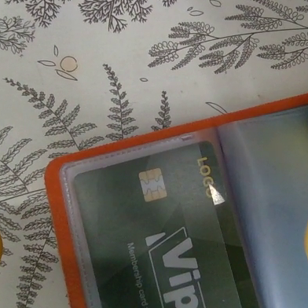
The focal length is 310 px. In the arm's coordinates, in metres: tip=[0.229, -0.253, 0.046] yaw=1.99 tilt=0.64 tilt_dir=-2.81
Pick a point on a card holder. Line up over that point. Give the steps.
Card holder: at (301, 190)
Where the gripper would land: (148, 220)
Error right in the image ≈ 0.061 m
Error up in the image ≈ 0.011 m
Image right, in the arm's axes = (cos(yaw), sin(yaw)) = (cos(1.99), sin(1.99)) = (-0.407, 0.913)
Image up, in the arm's axes = (-sin(yaw), cos(yaw)) = (-0.913, -0.407)
Move = error right × image right + error up × image up = 0.061 × (-0.407, 0.913) + 0.011 × (-0.913, -0.407) = (-0.035, 0.051) m
Goal = tip + move = (0.229, -0.253) + (-0.035, 0.051) = (0.194, -0.202) m
Length of the move = √((-0.035)² + 0.051²) = 0.062 m
Already lined up (within 0.02 m)? 0.062 ≥ 0.02, so no
